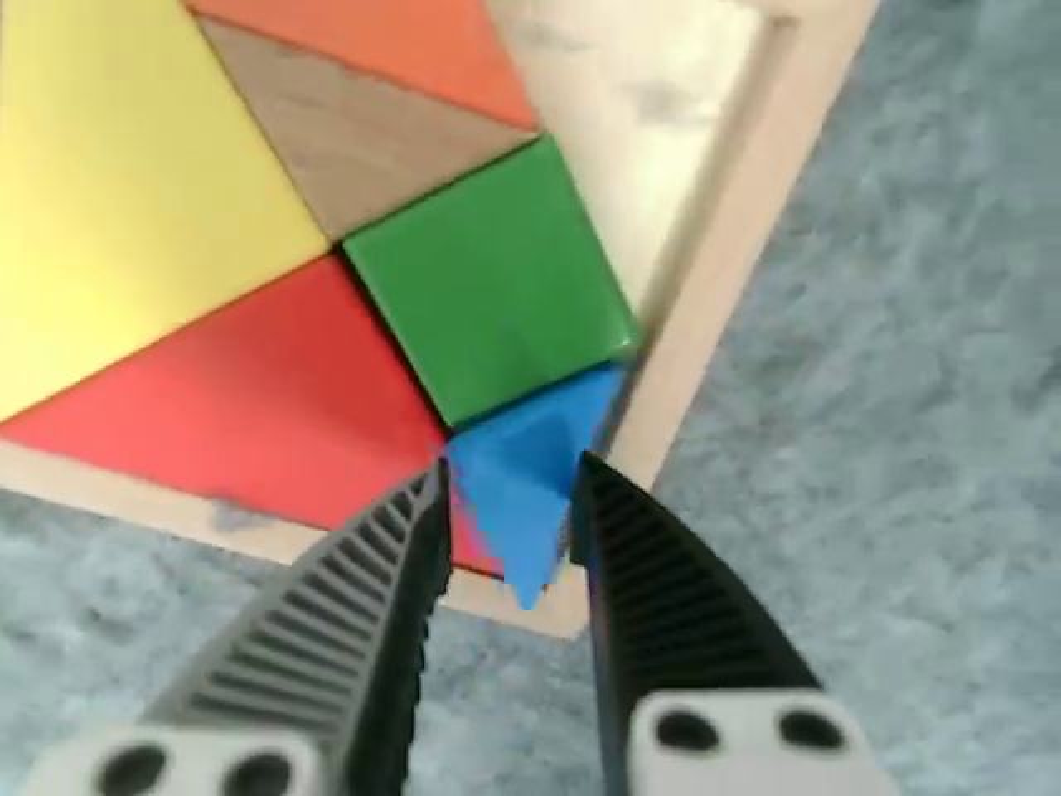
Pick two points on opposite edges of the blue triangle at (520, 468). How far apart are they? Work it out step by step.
Actual size ~ 2.1 cm
Opposite edges: (452, 443), (571, 487)
Apparent size = sqrt((571 - 452)**2 + (487 - 443)**2) = 127 px
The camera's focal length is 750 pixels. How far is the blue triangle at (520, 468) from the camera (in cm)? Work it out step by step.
Depth = focal length * actual size / apparent size = 750 * 2.1 / 127 = 12.4 cm
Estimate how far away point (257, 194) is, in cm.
10.9
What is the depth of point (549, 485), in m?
0.12
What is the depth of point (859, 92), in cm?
10.9
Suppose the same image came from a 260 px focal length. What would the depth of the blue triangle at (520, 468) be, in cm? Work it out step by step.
Depth = focal length * actual size / apparent size = 260 * 2.1 / 127 = 4.3 cm
